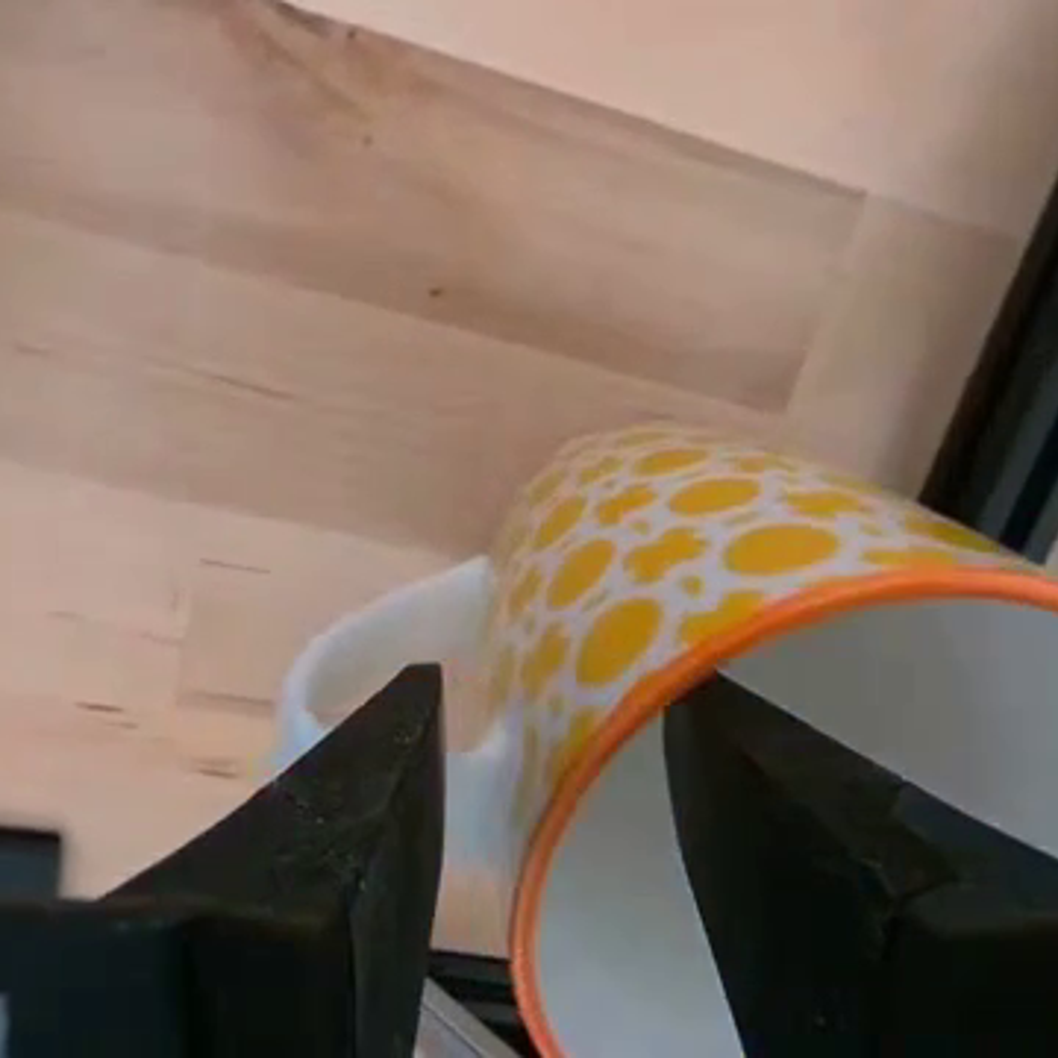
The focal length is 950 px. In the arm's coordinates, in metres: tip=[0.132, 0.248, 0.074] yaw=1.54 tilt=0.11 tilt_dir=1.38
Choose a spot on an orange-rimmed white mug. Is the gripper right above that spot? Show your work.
Orange-rimmed white mug: pixel (695, 559)
Spot straight below the gripper: (566, 694)
Gap right in the image ≈ 0.016 m
Gap up in the image ≈ 0.014 m
Image right, in the arm's axes = (cos(yaw), sin(yaw)) = (cos(1.54), sin(1.54)) = (0.031, 1.000)
Image up, in the arm's axes = (-sin(yaw), cos(yaw)) = (-1.000, 0.031)
Move = gap right × image right + gap up × image up = 0.016 × (0.031, 1.000) + 0.014 × (-1.000, 0.031) = (-0.014, 0.016) m
Goal = tip + move = (0.132, 0.248) + (-0.014, 0.016) = (0.118, 0.264) m
Length of the move = √((-0.014)² + 0.016²) = 0.021 m
Lined up (within 0.02 m)? 0.021 ≥ 0.02, so no
